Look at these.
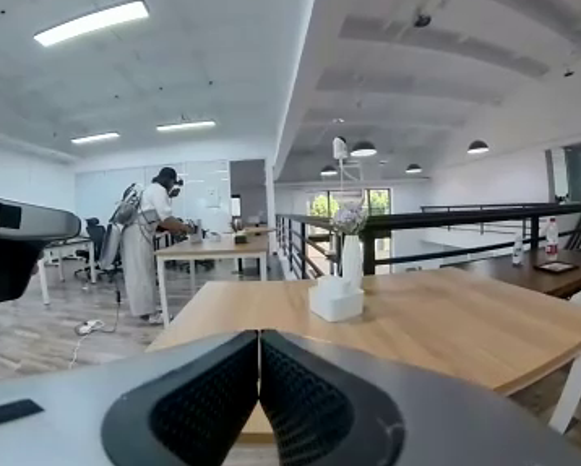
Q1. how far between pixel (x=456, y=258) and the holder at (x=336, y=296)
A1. 3.4 feet.

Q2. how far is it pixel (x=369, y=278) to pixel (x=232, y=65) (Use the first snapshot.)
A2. 14.1 feet.

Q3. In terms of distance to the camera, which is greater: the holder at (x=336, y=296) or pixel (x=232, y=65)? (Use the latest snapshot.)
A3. Pixel (x=232, y=65).

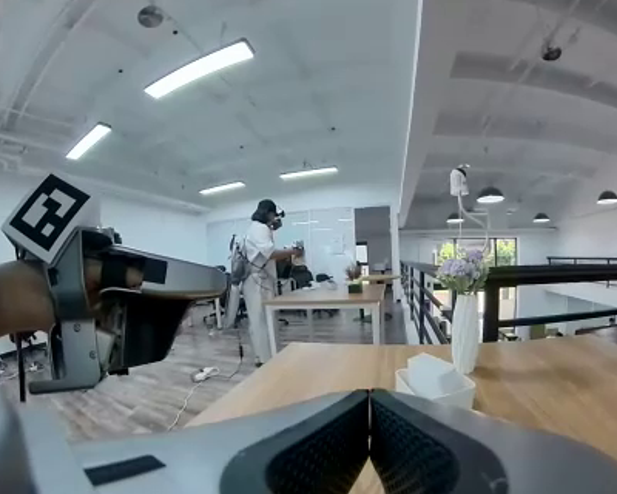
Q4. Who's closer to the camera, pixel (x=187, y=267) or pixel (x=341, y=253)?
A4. Pixel (x=187, y=267).

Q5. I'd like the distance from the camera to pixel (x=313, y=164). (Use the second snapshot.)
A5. 19.4 feet.

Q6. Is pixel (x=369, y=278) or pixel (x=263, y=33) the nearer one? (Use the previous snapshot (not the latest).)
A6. Pixel (x=369, y=278).

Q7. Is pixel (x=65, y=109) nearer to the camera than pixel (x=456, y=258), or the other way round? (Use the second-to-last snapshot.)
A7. Pixel (x=456, y=258).

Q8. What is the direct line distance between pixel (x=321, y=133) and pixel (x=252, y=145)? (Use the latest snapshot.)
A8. 5.1 feet.

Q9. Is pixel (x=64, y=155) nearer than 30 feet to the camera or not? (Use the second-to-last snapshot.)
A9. Yes.

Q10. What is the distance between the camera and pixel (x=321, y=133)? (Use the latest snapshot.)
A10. 15.2 feet.

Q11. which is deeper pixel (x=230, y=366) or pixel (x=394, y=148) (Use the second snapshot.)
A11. Pixel (x=394, y=148).

